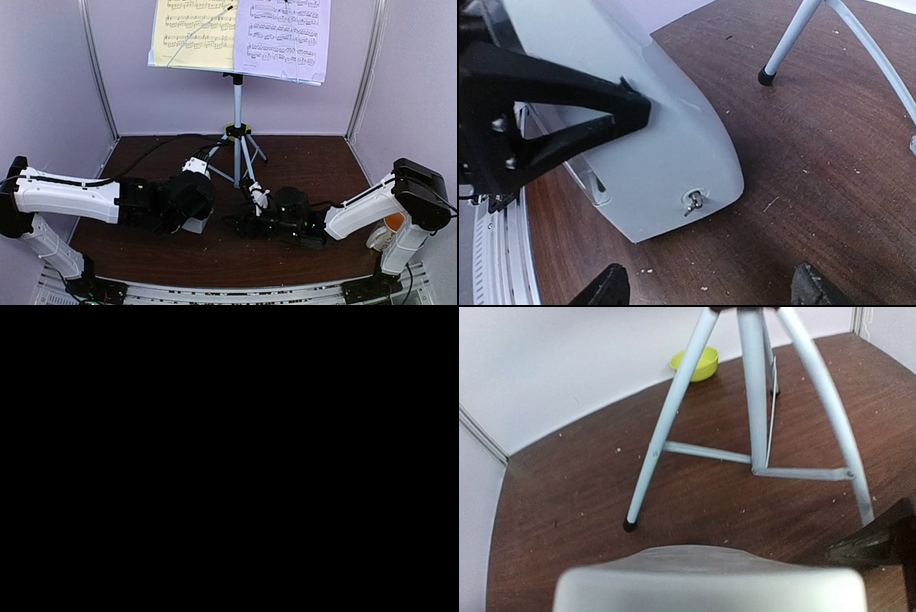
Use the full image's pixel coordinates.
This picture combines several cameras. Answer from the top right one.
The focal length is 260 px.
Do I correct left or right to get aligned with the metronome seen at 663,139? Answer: left
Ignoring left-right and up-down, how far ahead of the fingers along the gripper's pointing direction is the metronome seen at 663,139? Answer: about 0.066 metres
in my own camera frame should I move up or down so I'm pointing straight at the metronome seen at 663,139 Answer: up
